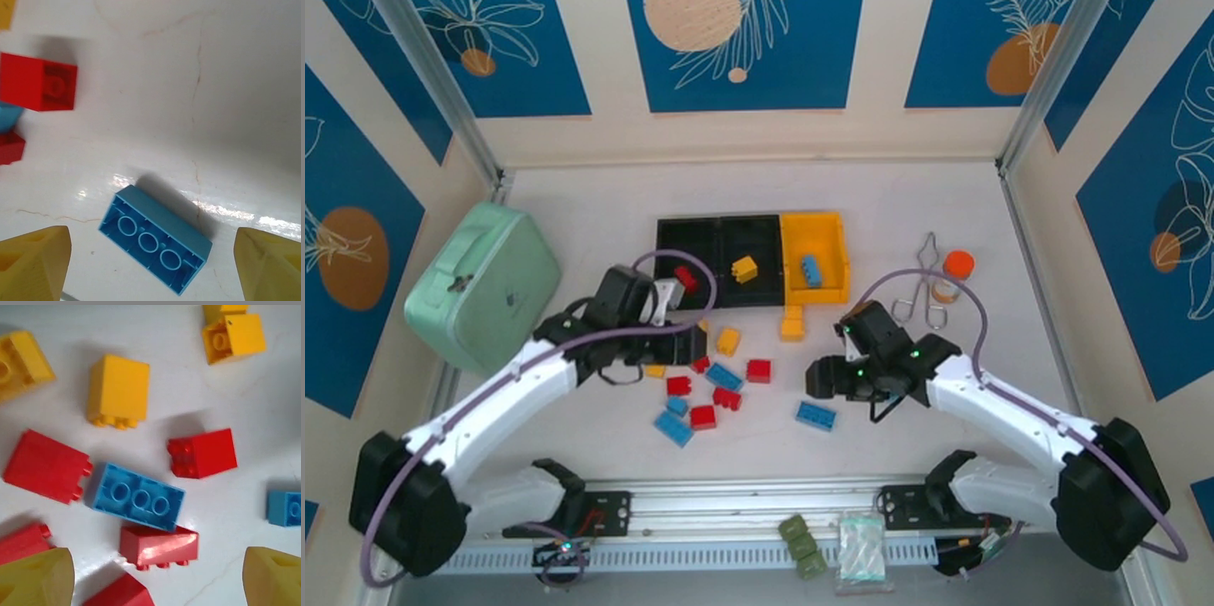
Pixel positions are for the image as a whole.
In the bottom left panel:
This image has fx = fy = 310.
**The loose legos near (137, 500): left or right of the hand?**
left

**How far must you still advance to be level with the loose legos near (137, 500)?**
4.2 inches

